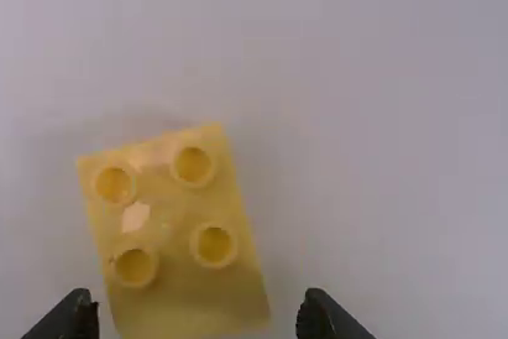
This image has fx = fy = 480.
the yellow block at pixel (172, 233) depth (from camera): 3.7 inches
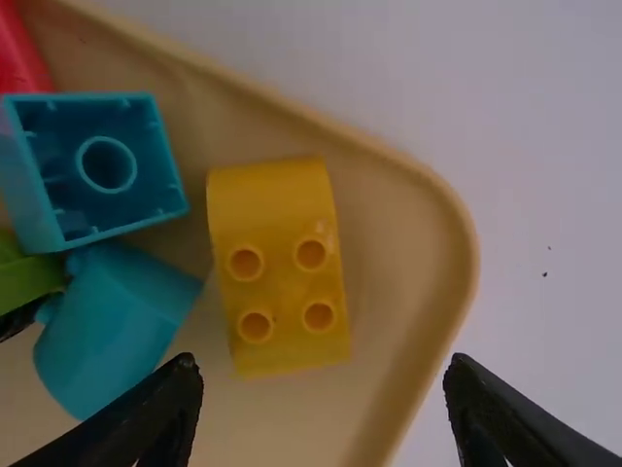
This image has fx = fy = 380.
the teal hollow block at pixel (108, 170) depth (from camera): 3.7 inches
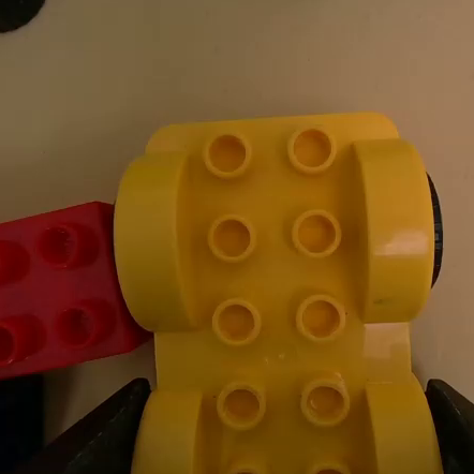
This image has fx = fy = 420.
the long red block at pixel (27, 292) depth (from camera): 3.3 inches
